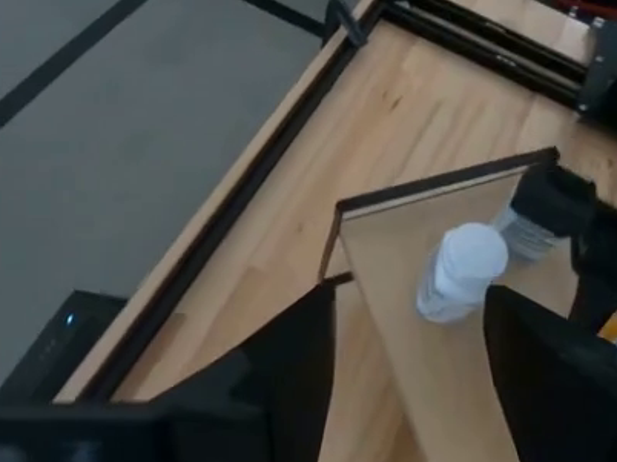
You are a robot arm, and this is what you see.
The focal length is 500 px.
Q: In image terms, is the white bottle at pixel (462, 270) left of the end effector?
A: no
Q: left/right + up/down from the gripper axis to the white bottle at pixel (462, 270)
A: 0.043 m to the right, then 0.073 m down
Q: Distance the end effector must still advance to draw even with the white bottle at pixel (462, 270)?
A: 0.177 m
